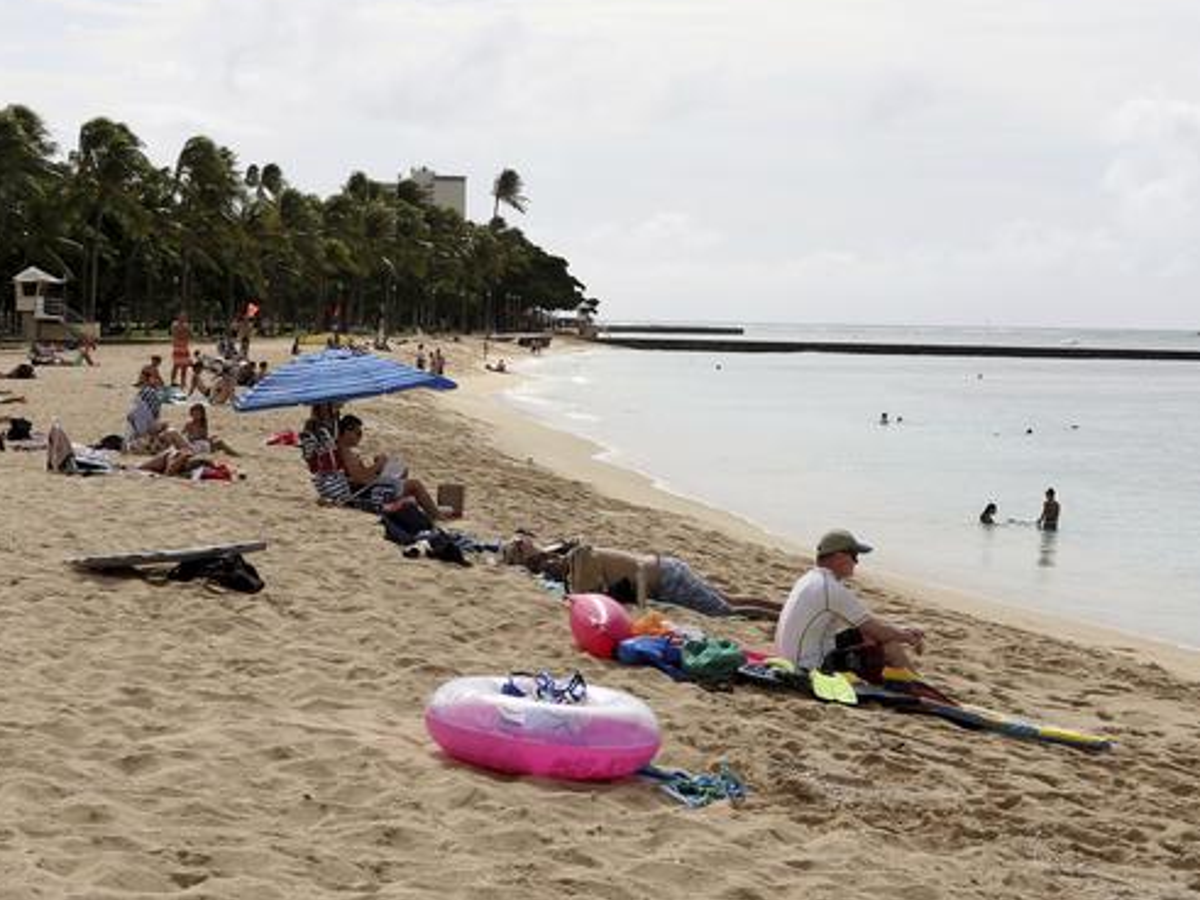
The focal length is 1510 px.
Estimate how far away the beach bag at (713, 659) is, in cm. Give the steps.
Opposite edges: (680, 661), (746, 661)
Physical span: about 34.8 cm
Span in pixels = 746 - 680 = 66 px
Depth = focal length * physical span / span in pixels = 1510 * 34.8 / 66 = 796.2 cm
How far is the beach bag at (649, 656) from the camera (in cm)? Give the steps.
Opposite edges: (615, 652), (684, 670)
Physical span: about 38.9 cm
Span in pixels = sqrt((684 - 615)^2 + (670 - 652)^2) = 71 px
Depth = focal length * physical span / span in pixels = 1510 * 38.9 / 71 = 827.3 cm
